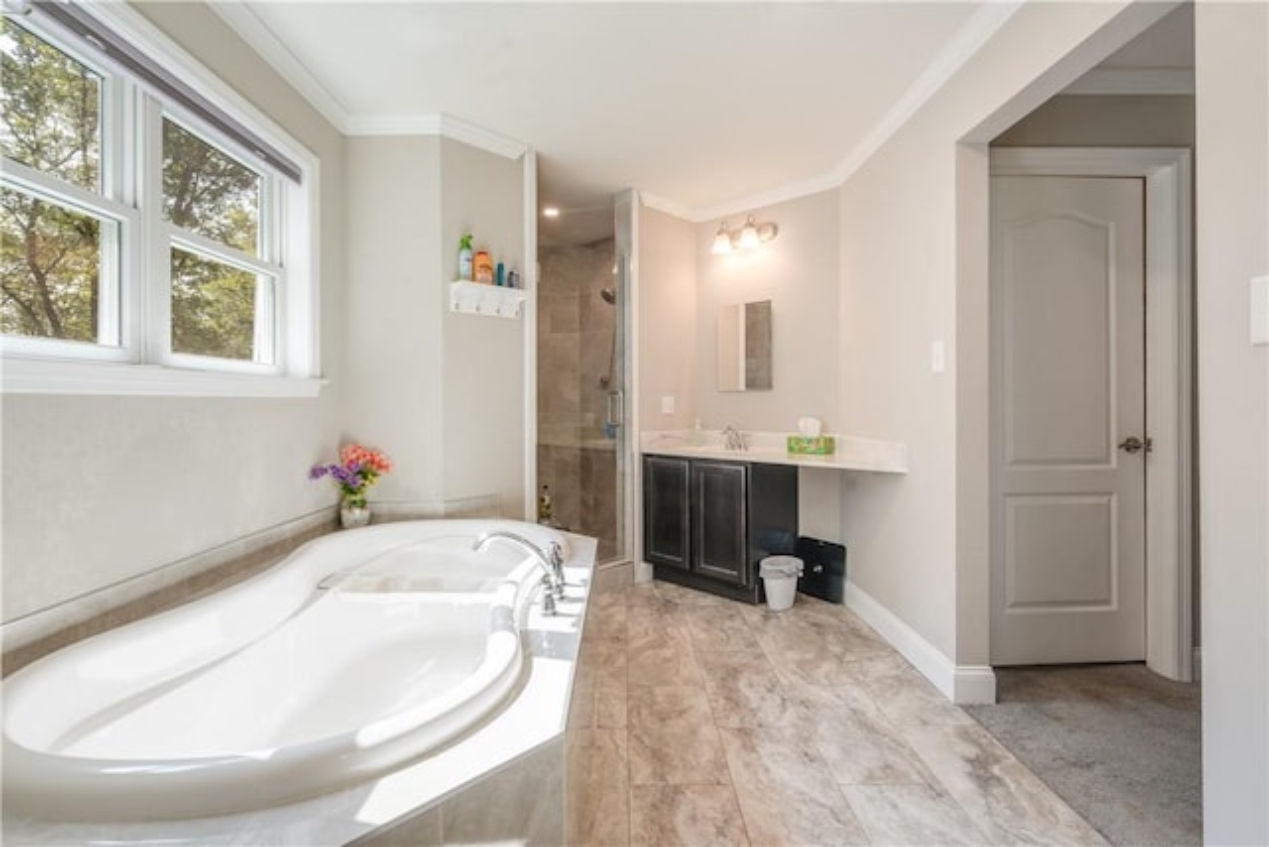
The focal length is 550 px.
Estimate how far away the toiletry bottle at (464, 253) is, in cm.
261.3
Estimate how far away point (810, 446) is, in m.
3.01
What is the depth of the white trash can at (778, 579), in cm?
296.7
